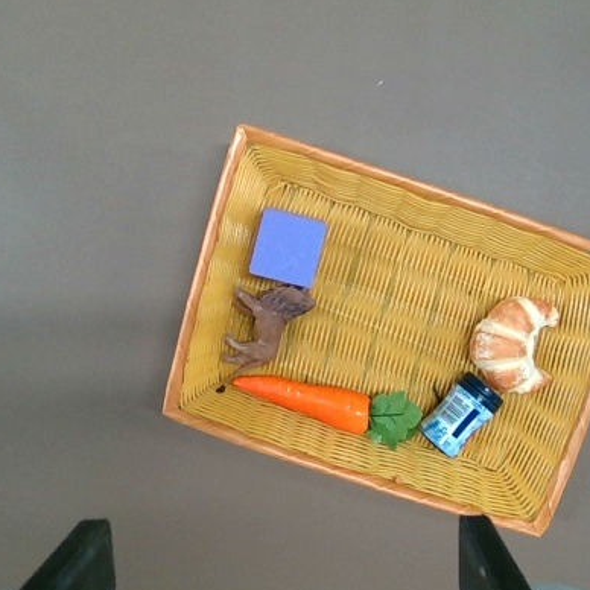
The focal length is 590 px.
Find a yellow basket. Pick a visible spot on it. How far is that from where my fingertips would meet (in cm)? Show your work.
Where the fingertips would meet: pixel (288, 525), depth ~ 16.4 cm
Yellow basket: pixel (204, 294), depth ~ 53.9 cm
Ahead = object depth - fingertip depth = 53.9 - 16.4 = 37.5 cm
Right of the fingertips ~ -10.2 cm
Down from the fingertips ~ -7.5 cm
Straight-line distance = sqrt(ahead**2 + right**2 + down**2) = sqrt(37.5**2 + (-10.2)**2 + (-7.5)**2) = 39.6 cm
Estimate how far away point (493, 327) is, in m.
0.561
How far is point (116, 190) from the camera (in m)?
0.592
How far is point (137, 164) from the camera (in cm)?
58.9
